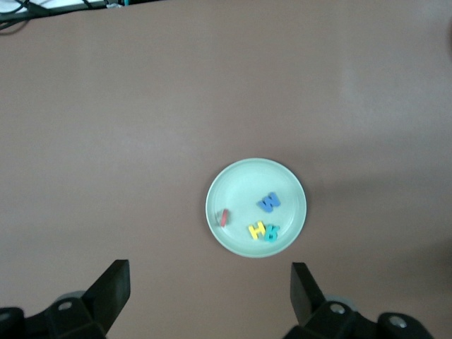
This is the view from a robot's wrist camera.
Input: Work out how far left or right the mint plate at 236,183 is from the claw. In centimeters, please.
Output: 2.7 centimeters right
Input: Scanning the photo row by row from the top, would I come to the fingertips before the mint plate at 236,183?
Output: no
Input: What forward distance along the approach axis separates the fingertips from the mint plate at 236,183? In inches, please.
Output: 15.7 inches
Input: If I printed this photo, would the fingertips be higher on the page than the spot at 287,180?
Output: no
